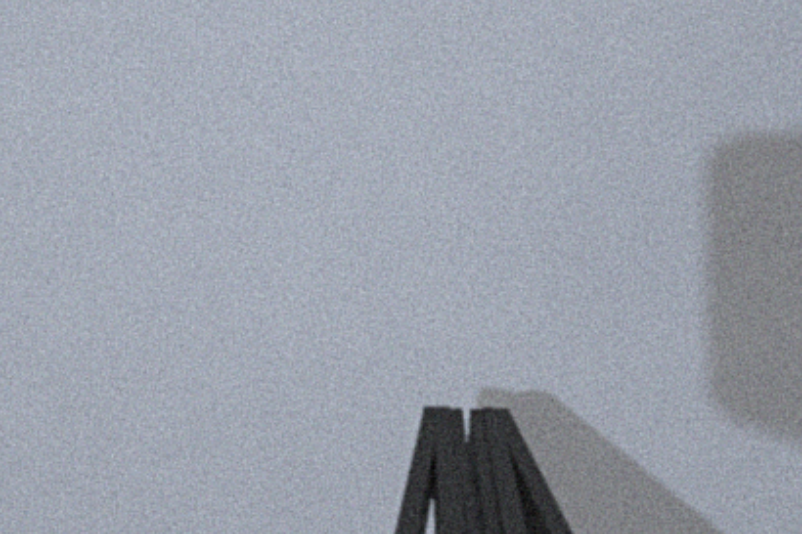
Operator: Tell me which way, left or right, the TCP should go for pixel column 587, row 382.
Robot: right
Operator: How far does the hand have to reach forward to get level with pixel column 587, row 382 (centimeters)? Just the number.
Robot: 1.7
